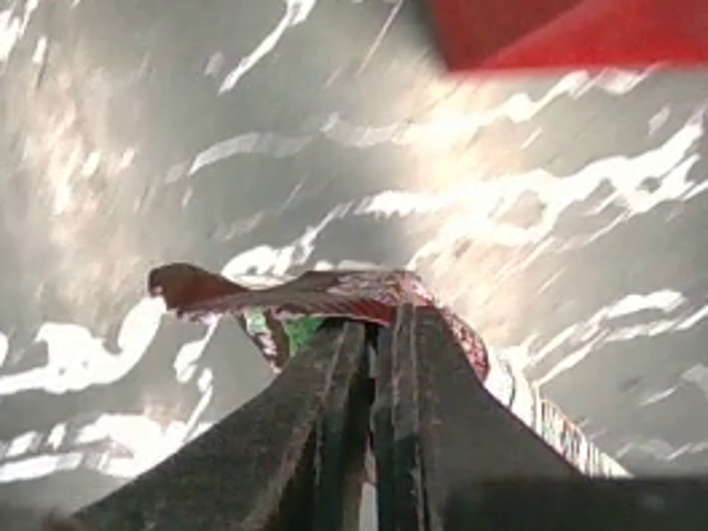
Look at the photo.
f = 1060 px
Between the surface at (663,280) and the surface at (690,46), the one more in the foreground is the surface at (690,46).
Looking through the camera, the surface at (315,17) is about 38.6 centimeters away.
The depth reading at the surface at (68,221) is 39.7 centimeters.
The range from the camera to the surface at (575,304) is 41.0 centimeters.
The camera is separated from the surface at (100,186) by 39.5 centimeters.
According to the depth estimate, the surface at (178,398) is 41.1 centimeters from the camera.
